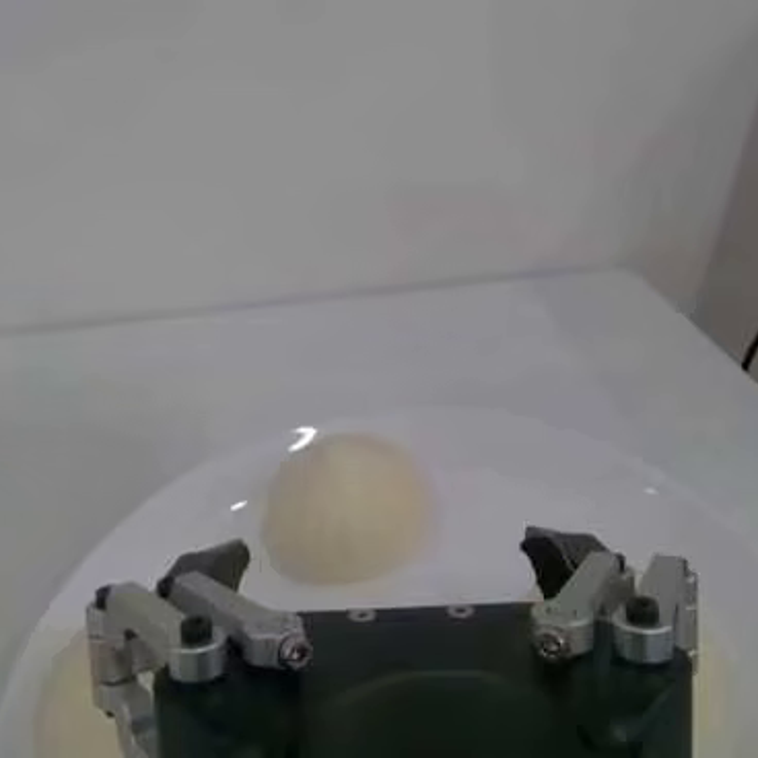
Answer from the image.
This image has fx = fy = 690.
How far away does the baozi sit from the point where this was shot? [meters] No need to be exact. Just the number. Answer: 0.34
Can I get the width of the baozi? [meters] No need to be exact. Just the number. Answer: 0.09
